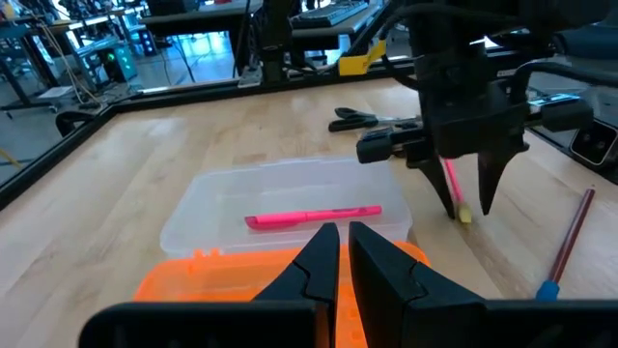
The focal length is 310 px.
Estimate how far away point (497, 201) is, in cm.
31.7
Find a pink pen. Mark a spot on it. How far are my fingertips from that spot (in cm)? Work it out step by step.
Where the fingertips would meet: at (340, 232), depth ≈ 11.0 cm
Pink pen: at (314, 217), depth ≈ 31.2 cm
Forward = object depth - fingertip depth = 31.2 - 11.0 = 20.2 cm
Right of the fingertips ≈ -0.7 cm
Down from the fingertips ≈ 2.0 cm
Distance = √(forward² + right² + down²) = √(20.2² + (-0.7)² + 2.0²) = 20.3 cm
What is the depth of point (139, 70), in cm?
420.2
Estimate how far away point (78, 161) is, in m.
0.51
